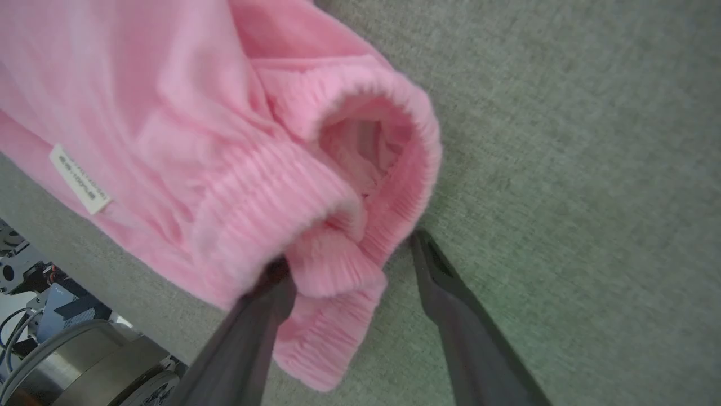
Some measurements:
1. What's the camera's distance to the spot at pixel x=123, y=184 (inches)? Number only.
3.6
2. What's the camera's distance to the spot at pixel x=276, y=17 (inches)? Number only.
3.2
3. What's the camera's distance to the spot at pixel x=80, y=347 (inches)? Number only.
11.1
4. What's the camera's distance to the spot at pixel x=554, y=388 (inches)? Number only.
4.0
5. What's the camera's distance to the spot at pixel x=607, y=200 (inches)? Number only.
3.4
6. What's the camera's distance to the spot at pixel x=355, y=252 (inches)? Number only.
3.3
